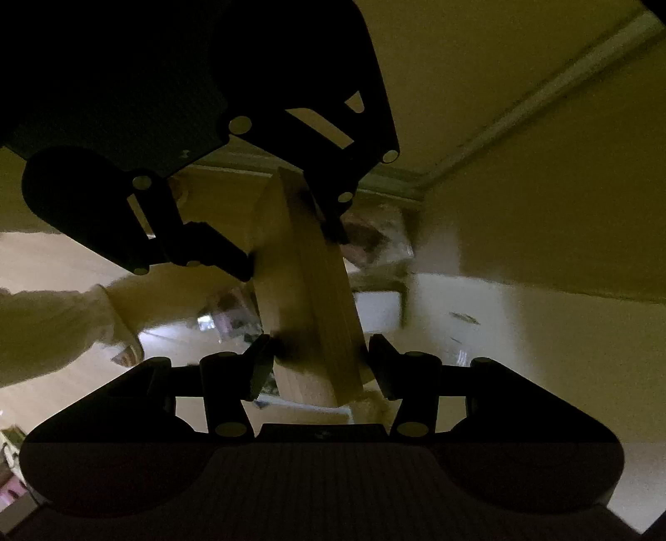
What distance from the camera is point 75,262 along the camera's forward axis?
0.687 metres

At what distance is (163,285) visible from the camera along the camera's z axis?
0.730 meters

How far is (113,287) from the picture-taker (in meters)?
0.715

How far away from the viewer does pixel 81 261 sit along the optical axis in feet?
2.259

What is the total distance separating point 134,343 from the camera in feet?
2.398

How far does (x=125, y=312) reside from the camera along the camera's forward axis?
726 millimetres

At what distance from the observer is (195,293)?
736 millimetres

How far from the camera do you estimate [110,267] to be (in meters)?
0.702

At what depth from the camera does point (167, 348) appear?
0.746 metres
